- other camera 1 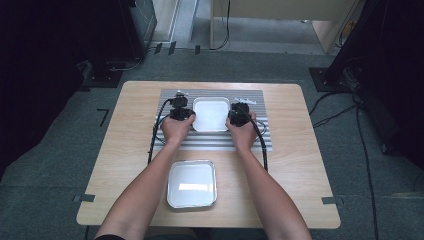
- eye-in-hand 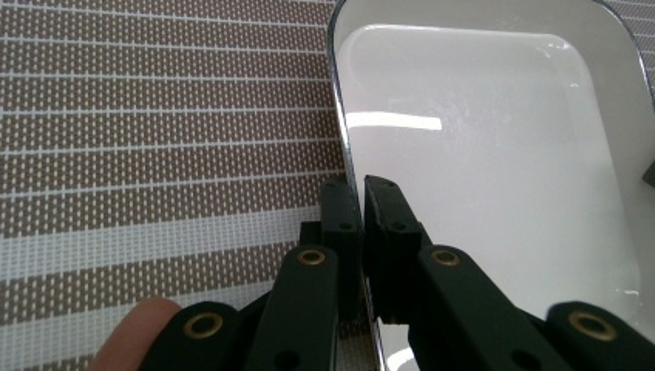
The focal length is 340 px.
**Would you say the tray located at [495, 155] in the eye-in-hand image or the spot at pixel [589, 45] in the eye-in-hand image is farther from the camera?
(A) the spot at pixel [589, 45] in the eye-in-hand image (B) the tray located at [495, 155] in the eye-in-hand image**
A

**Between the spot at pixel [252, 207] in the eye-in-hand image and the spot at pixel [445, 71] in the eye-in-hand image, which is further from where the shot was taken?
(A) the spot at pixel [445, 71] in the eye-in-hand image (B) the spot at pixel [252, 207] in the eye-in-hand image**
A

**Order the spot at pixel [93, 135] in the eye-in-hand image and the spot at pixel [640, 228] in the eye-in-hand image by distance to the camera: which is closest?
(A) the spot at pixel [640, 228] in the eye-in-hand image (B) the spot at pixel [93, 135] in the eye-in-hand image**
B

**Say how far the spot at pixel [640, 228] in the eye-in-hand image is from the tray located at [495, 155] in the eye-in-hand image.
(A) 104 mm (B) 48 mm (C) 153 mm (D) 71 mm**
D

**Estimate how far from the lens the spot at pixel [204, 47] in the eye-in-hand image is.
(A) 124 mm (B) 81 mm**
A

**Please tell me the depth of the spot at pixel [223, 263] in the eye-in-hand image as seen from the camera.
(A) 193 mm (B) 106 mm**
B

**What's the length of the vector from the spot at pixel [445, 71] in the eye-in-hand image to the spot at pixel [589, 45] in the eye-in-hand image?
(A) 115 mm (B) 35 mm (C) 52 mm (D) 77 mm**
D

